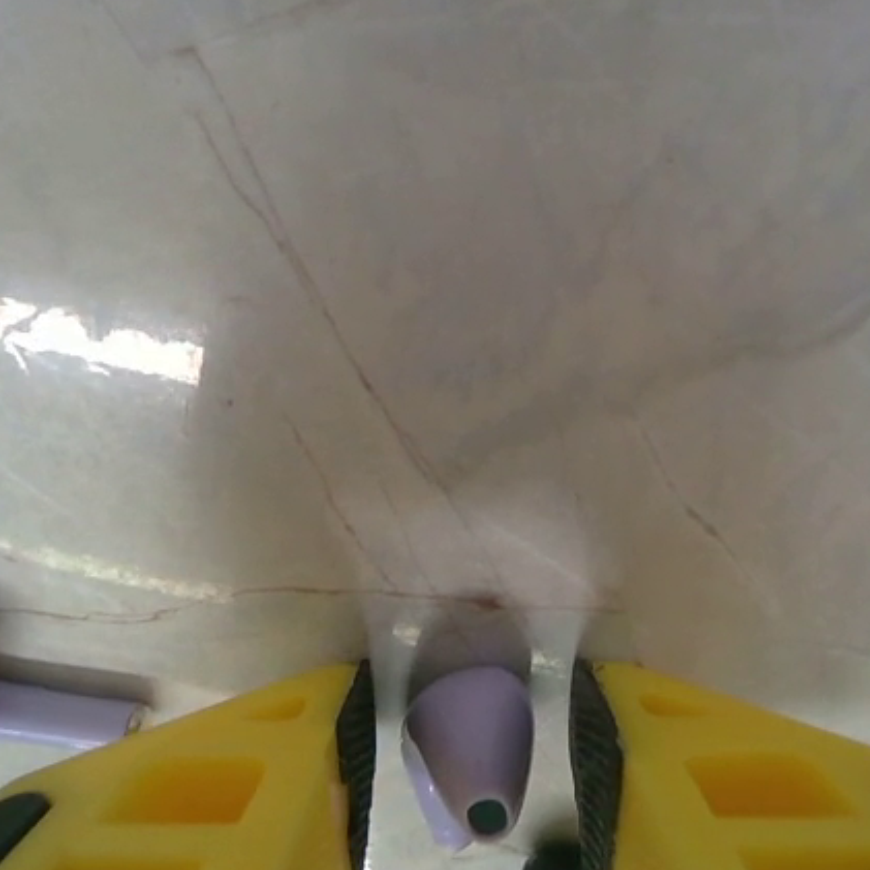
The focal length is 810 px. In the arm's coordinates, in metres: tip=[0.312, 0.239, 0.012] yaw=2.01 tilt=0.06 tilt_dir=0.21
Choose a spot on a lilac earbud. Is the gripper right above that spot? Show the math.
Lilac earbud: pixel (472, 724)
Where the gripper would land: (470, 705)
Gap right in the picture: about 0.001 m
Gap up in the picture: about 0.005 m, after correcting for the viewing angle (in raw pixels, the point is below the landing spot)
Picture right, in the arm's axes = (cos(yaw), sin(yaw)) = (cos(2.01), sin(2.01)) = (-0.425, 0.905)
Picture up, in the arm's axes = (-sin(yaw), cos(yaw)) = (-0.905, -0.425)
Move = gap right * picture right + gap up * picture up = 0.001 * (-0.425, 0.905) + 0.005 * (-0.905, -0.425) = (-0.005, -0.001) m
Goal = tip + move = (0.312, 0.239) + (-0.005, -0.001) = (0.307, 0.238) m
Distance to move = sqrt((-0.005)^2 + (-0.001)^2) = 0.005 m
Lined up (within 0.02 m)? 0.005 < 0.02, so yes
